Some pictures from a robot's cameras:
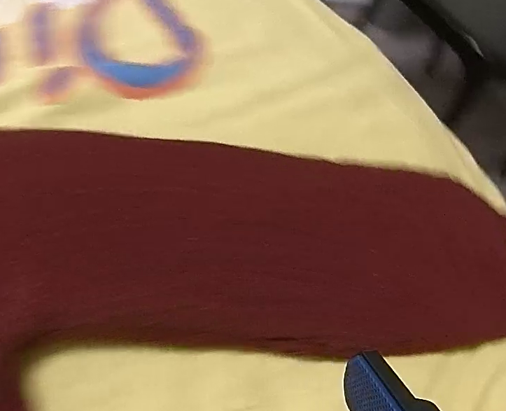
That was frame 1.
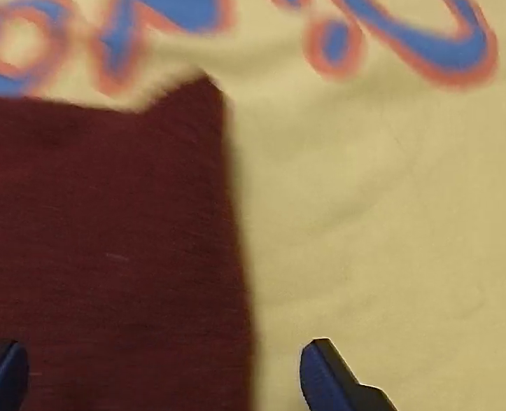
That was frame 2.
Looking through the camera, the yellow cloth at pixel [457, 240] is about 18.9 cm away.
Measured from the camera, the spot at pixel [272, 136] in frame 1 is 34.5 cm away.
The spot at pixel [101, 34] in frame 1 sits 38.3 cm from the camera.
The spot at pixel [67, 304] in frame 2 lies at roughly 15.4 cm from the camera.
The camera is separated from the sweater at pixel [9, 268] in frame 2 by 15.8 cm.
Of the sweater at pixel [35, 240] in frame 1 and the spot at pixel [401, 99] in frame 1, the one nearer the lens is the sweater at pixel [35, 240] in frame 1.
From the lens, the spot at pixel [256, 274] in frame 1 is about 26.6 cm away.
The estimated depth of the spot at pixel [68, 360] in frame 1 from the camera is 21.7 cm.
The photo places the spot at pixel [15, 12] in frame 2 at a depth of 23.6 cm.
